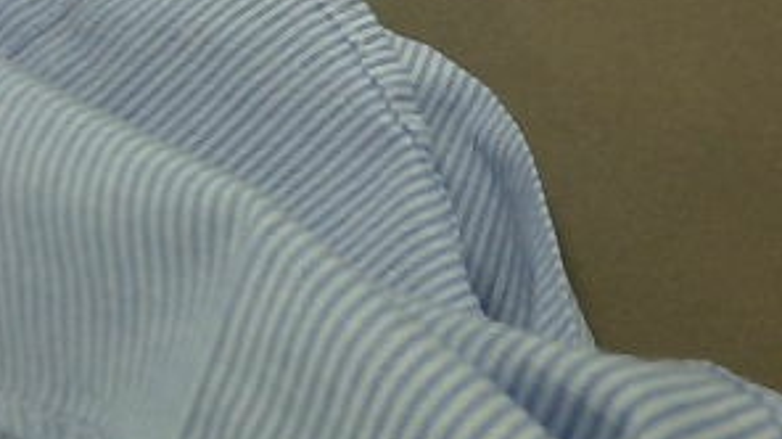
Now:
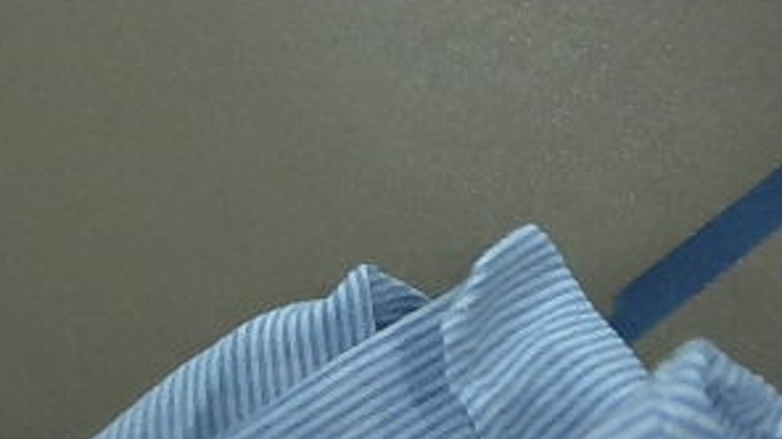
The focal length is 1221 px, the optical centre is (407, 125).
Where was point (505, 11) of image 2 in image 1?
out of view
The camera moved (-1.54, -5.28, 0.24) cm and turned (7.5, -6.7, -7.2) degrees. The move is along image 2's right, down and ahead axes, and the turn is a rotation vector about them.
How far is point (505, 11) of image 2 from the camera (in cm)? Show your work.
Match in image 1: out of view, so can't triangulate
Depth: about 28.4 cm
